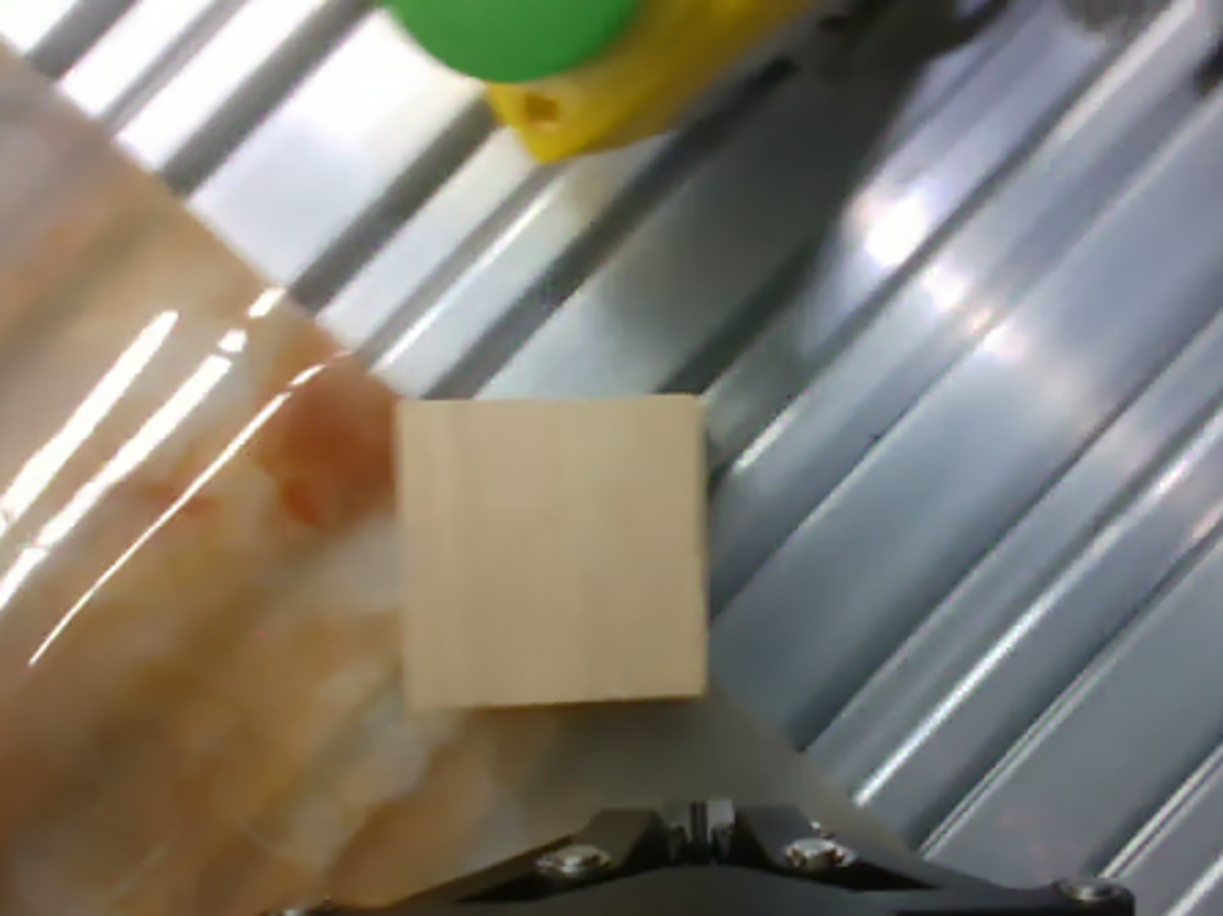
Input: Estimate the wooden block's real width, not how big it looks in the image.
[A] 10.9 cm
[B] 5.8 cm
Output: [B] 5.8 cm
